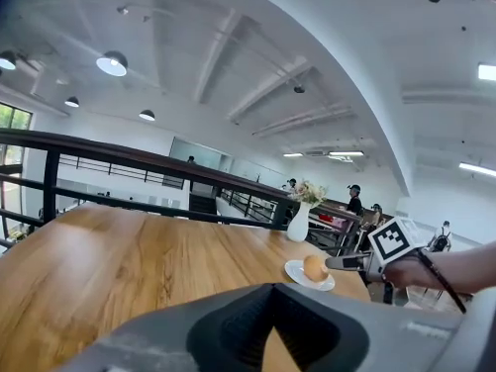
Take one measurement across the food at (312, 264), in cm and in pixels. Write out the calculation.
Real span ≈ 7.9 cm
Edges: (308, 255), (321, 281)
Span in the image = √((321 - 308)² + (281 - 255)²) = 29 px
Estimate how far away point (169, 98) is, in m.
3.960
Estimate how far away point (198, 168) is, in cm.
63.9
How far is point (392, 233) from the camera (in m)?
0.212
